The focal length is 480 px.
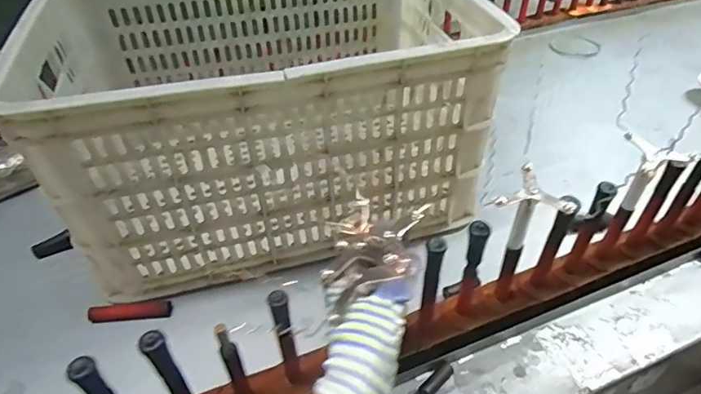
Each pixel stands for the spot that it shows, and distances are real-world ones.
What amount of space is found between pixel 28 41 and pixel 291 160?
0.321 m

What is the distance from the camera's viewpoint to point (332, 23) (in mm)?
829

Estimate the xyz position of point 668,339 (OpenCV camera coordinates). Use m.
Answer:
(0.376, 0.168, 0.560)

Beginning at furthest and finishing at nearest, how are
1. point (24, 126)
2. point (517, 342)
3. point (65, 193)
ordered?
point (517, 342)
point (65, 193)
point (24, 126)

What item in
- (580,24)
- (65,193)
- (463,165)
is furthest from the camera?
(580,24)

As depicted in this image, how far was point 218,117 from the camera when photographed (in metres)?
0.473

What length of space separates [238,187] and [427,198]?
9.74 inches

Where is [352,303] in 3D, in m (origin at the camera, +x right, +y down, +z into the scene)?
(0.002, 0.082, 0.371)

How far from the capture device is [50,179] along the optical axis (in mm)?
484

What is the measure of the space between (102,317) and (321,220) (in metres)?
0.289

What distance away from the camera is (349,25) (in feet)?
2.757

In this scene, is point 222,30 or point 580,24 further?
point 580,24

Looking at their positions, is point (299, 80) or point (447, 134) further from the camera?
point (447, 134)

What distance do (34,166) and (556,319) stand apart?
1.942ft

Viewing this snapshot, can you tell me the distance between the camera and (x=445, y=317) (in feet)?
1.814

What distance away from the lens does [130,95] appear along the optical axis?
17.01 inches

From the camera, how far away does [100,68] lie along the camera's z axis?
0.759 m

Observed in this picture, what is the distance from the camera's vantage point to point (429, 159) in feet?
1.968

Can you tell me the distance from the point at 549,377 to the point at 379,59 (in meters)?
0.388

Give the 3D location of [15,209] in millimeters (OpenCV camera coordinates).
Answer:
(-528, 18, 776)

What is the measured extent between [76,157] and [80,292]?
0.263m

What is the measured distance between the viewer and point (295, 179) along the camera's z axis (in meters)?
0.565

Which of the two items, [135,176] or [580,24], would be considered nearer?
[135,176]
